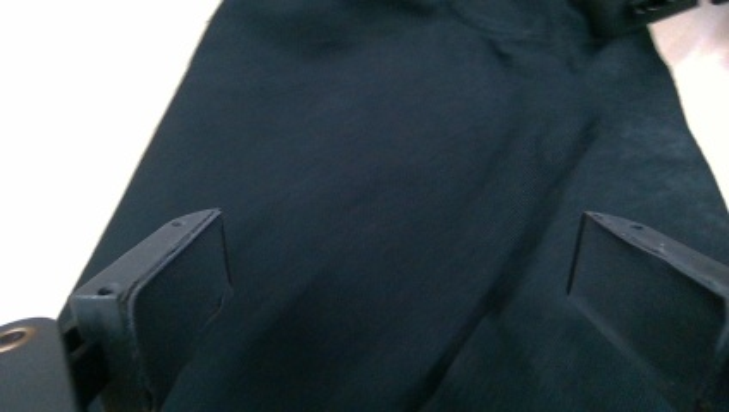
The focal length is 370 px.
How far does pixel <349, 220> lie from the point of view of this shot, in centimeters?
13.6 centimeters

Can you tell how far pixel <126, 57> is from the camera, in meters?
0.172 meters

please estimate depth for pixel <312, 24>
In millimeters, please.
172 millimeters

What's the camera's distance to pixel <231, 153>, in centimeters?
14.8 centimeters

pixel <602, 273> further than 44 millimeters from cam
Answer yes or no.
yes

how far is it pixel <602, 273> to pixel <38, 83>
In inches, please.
8.8 inches

